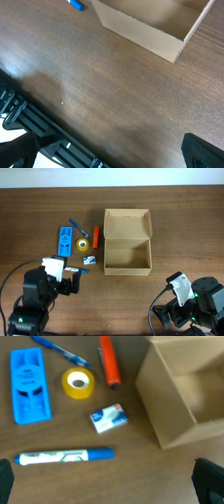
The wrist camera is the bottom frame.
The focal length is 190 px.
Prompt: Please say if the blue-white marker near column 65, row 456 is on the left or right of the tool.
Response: left

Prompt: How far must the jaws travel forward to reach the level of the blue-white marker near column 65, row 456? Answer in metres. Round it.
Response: 0.13

